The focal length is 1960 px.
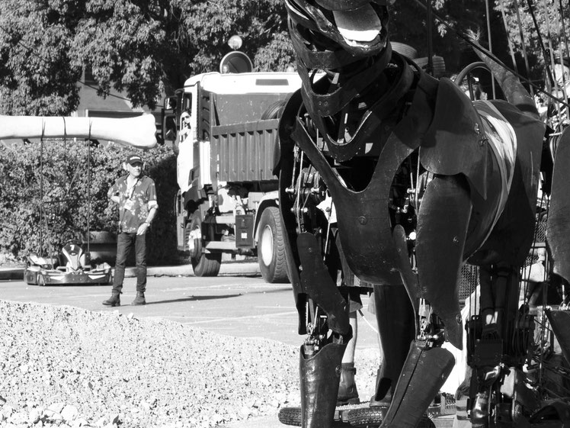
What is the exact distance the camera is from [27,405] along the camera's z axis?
1438 centimetres

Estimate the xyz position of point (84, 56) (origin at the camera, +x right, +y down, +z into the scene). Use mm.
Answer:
(-4054, -3196, 39632)

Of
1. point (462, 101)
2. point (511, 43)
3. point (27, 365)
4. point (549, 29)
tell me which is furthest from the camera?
point (549, 29)

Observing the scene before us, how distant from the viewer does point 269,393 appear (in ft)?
51.8

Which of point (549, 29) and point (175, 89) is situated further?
point (175, 89)

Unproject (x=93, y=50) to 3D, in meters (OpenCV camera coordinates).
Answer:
(-3.87, -3.29, 39.47)

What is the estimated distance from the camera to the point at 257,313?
23.3 metres

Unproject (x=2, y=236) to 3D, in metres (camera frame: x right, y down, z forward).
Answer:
(-4.54, 0.35, 31.56)

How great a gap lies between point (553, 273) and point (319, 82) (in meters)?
2.12

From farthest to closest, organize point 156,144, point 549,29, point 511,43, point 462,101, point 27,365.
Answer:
1. point 156,144
2. point 549,29
3. point 27,365
4. point 511,43
5. point 462,101

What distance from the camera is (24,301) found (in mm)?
22812

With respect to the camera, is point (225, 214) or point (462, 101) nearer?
point (462, 101)

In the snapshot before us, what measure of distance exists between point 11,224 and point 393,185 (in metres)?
23.8

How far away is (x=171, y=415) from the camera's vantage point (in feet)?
47.1

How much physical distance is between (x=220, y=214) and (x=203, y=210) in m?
0.29

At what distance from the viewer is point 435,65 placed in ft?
27.7

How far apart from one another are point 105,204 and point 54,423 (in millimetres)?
17556

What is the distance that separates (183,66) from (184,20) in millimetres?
1426

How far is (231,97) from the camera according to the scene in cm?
3433

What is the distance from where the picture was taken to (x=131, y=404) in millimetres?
14843

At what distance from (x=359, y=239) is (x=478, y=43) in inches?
121

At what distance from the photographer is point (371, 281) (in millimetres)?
8086
